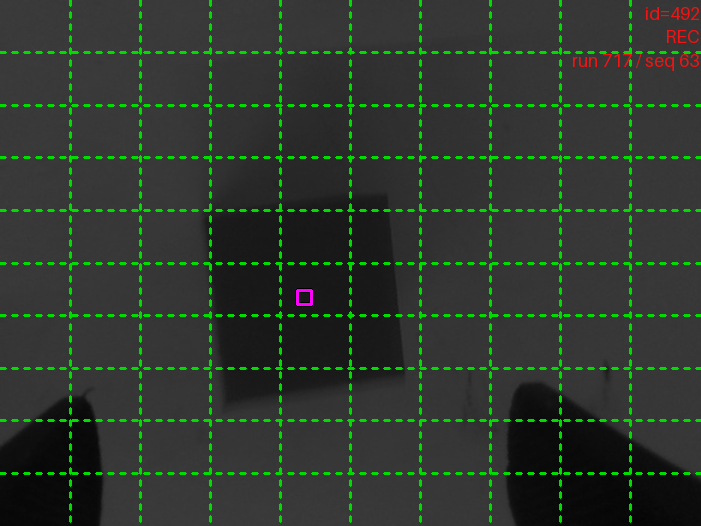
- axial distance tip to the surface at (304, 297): 0.063 metres
